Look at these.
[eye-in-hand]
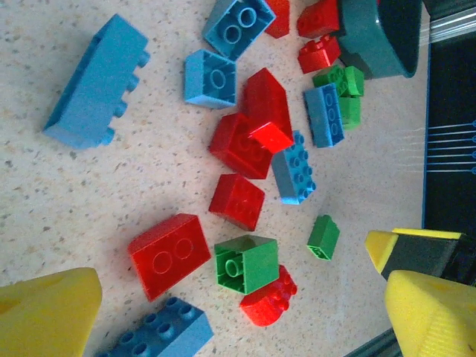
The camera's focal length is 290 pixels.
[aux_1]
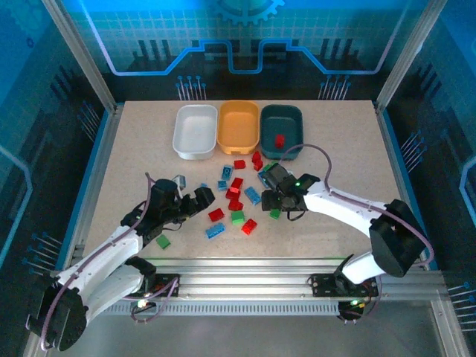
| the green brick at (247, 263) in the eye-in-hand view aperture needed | 0.05 m |
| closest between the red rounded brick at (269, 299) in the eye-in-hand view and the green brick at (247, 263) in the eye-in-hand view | the green brick |
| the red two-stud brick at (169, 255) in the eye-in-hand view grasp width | 0.05 m |
